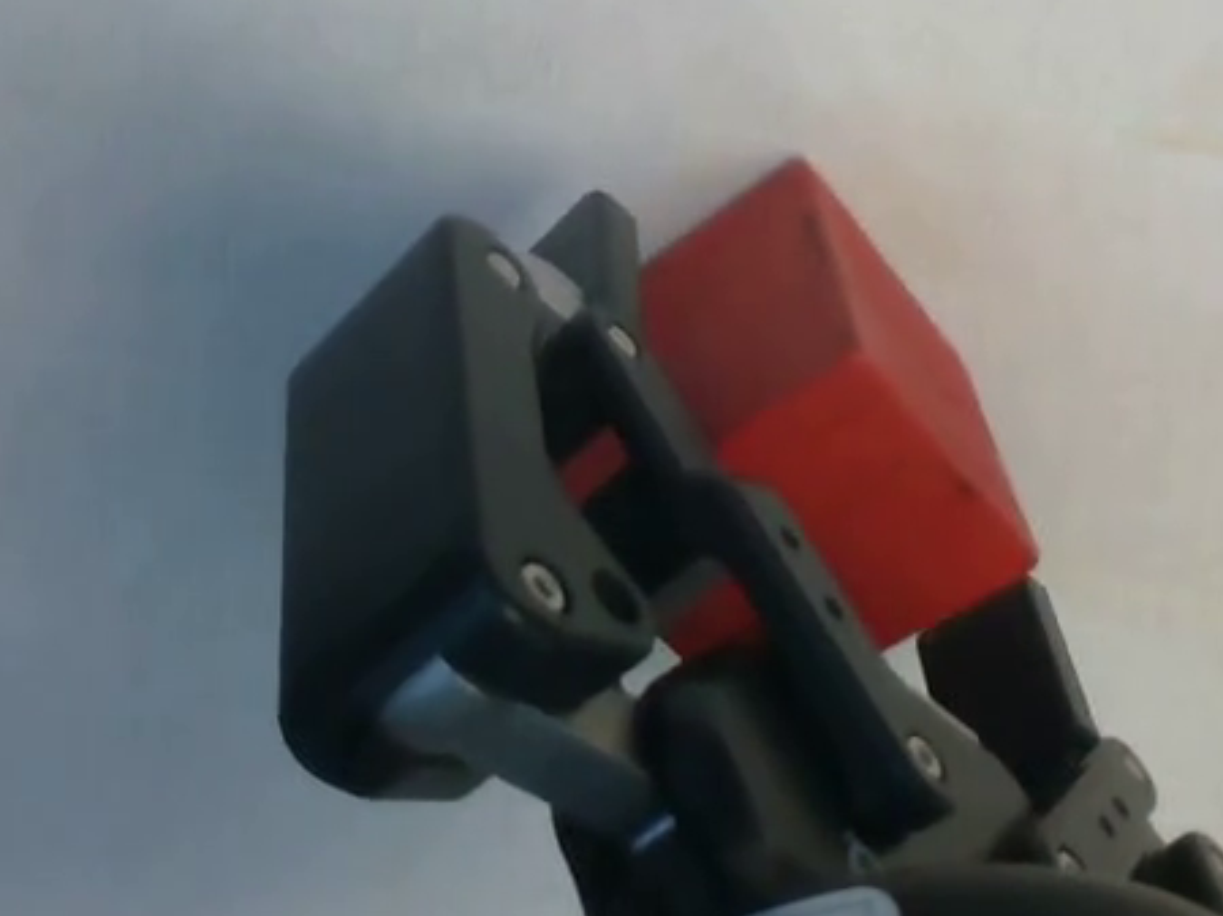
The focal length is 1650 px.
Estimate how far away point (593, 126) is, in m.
0.237
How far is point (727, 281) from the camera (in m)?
0.230
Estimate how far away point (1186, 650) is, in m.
0.307
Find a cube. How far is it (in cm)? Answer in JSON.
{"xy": [846, 425], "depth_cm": 20.6}
